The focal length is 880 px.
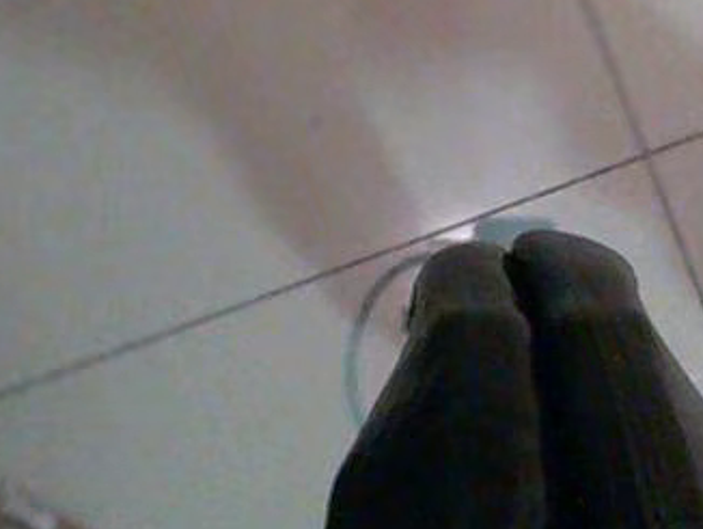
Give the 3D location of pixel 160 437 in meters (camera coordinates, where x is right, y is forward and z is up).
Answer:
(-0.137, 0.671, -0.126)

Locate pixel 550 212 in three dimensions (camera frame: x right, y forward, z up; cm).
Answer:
(14.0, 59.7, 3.6)

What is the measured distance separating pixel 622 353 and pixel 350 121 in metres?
0.563

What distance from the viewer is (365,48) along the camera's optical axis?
2.014ft

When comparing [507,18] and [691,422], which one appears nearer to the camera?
[691,422]

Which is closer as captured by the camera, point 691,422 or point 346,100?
point 691,422

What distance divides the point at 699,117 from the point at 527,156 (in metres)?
0.122

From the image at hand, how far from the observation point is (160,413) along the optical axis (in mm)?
670

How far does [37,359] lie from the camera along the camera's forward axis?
0.682 m

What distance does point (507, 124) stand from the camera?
1.958 feet

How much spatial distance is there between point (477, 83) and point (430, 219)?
101 mm

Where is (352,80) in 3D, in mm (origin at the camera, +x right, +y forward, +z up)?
(2, 618, 130)

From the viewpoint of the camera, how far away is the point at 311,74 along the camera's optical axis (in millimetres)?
624

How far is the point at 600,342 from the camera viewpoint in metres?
0.070

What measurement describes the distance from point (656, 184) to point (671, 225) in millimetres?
30

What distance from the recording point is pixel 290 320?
0.646 m

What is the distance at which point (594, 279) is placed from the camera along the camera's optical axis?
79mm

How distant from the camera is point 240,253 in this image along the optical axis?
648 mm

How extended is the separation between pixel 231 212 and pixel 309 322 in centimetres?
9.8

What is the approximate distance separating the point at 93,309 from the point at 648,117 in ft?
1.395
